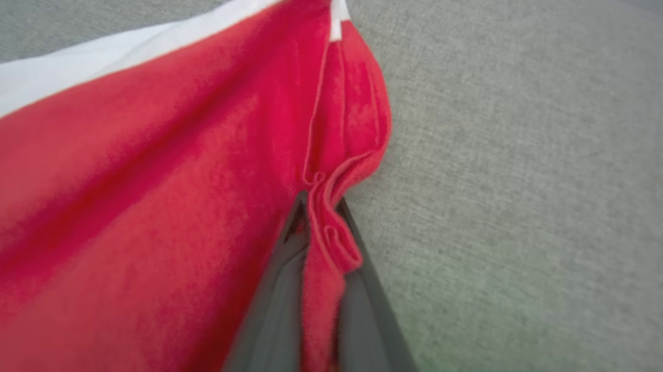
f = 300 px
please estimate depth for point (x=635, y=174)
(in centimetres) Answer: Around 10.4 centimetres.
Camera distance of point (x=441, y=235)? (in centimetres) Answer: It's 9.3 centimetres away.
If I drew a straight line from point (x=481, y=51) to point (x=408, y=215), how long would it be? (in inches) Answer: Just about 2.9 inches.
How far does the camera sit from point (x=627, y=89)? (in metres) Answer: Depth: 0.115 metres.
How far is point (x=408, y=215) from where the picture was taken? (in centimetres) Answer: Looks like 9.4 centimetres.
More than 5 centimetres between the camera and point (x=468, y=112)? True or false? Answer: true
